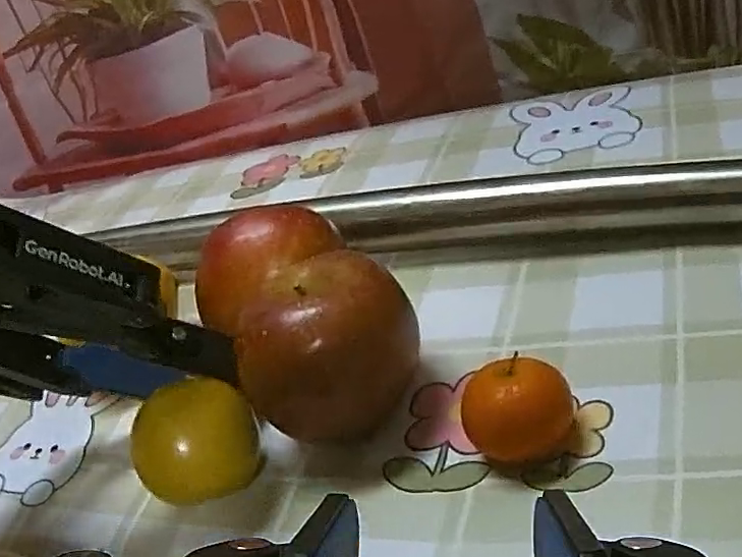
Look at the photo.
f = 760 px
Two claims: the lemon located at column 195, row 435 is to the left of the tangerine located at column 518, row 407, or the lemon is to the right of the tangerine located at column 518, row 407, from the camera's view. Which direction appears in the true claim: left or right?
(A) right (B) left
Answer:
(B)
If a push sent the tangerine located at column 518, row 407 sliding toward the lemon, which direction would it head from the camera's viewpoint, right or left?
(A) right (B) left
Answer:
(B)
